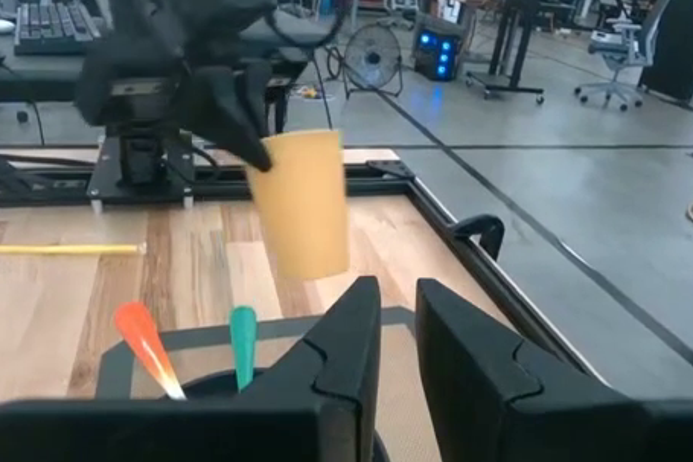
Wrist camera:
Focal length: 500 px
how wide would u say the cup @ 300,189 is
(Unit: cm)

About 6.6 cm across.

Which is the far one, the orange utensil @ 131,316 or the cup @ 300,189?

The more distant is the cup.

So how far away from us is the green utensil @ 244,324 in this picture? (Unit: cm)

It's 31.3 cm away.

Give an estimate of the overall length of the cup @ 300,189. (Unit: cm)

close to 10.9 cm

